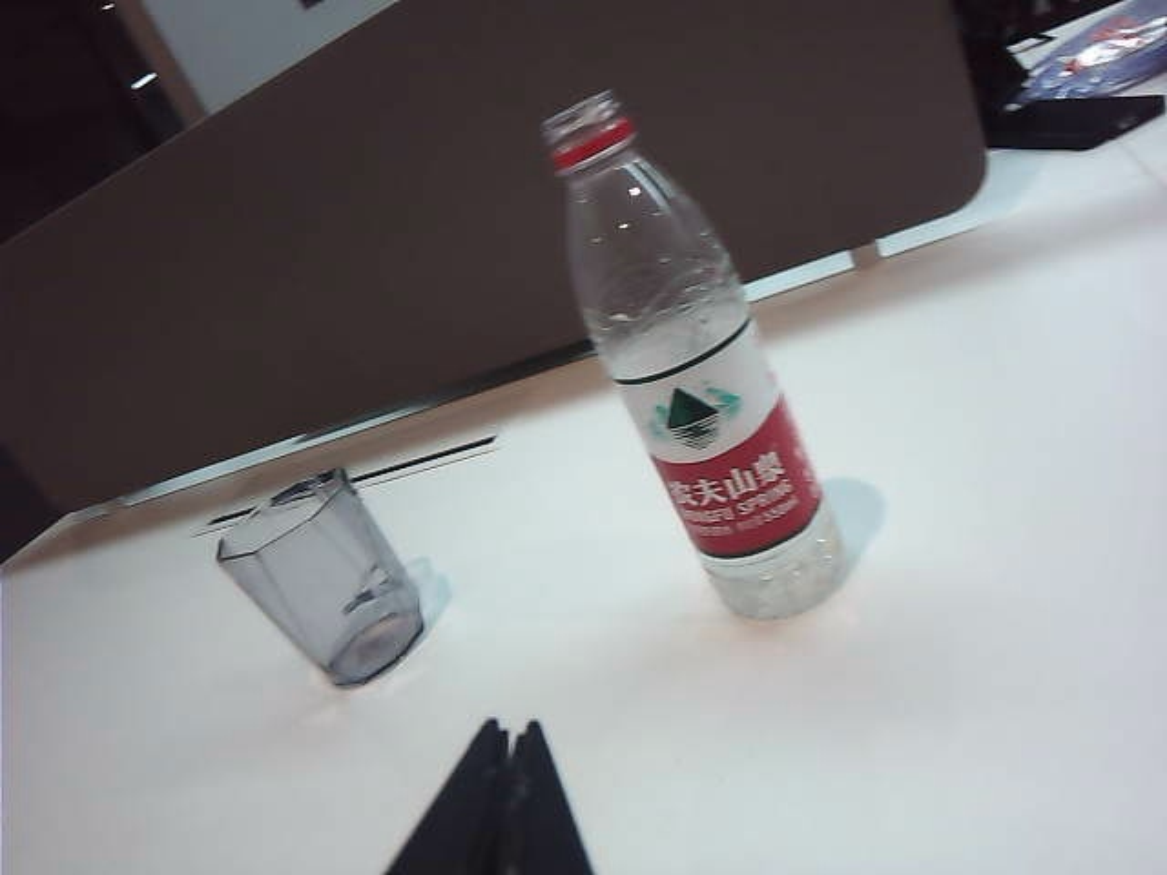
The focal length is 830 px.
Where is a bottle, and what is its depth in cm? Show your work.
Position in the image: (702, 372)
Edges: (582, 102), (787, 617)
Size in the image = √((787 − 582)² + (617 − 102)²) = 554 px
Physical size ≈ 22.7 cm
Depth = focal length × physical size ÷ size in the image = 830 × 22.7 ÷ 554 = 34.0 cm
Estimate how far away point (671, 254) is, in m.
0.301
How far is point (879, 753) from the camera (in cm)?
28.6
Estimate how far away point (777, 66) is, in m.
0.612
